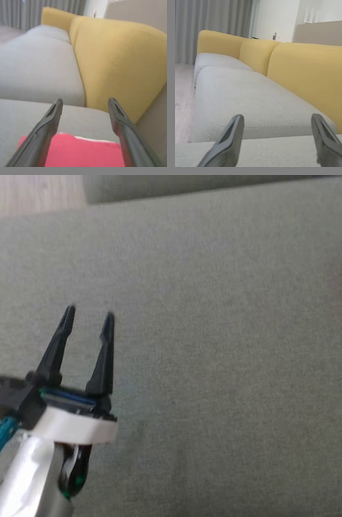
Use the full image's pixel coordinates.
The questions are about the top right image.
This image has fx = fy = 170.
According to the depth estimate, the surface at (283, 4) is 2.20 m from the camera.
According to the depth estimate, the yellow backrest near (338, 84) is 0.78 m from the camera.
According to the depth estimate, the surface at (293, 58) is 1.24 m from the camera.
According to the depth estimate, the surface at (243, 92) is 0.79 m from the camera.
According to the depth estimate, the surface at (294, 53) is 1.25 m from the camera.
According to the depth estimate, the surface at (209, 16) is 3.40 m from the camera.
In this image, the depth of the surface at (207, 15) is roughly 3.38 m.
